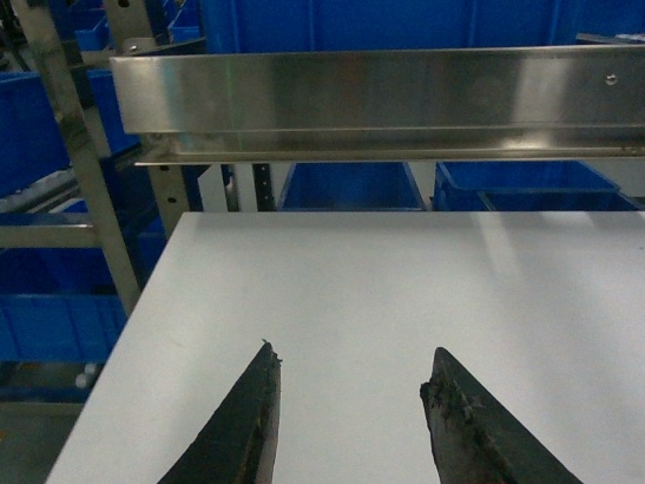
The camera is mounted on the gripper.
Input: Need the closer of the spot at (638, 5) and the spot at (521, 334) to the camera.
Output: The spot at (521, 334)
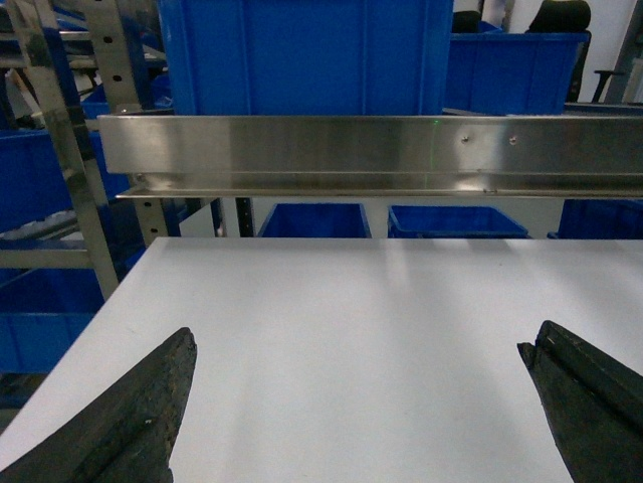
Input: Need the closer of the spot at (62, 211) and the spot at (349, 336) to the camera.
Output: The spot at (349, 336)
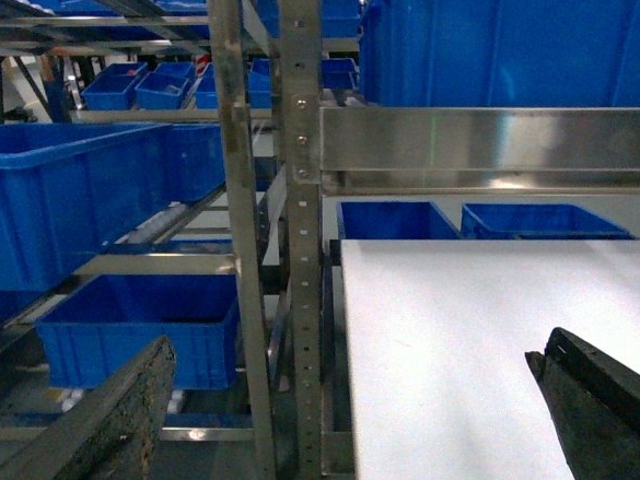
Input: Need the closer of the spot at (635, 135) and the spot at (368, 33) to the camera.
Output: The spot at (635, 135)
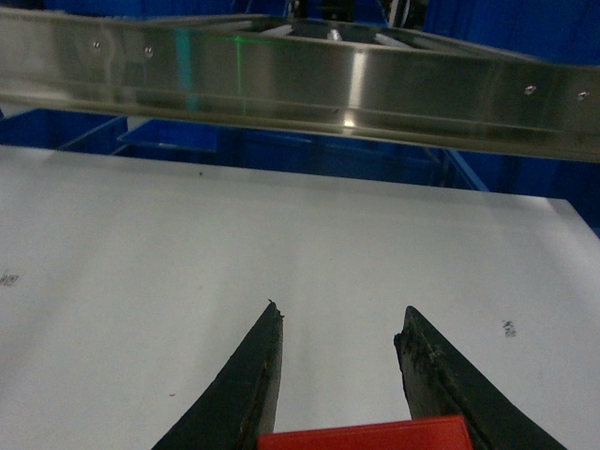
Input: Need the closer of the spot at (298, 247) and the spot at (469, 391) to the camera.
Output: The spot at (469, 391)
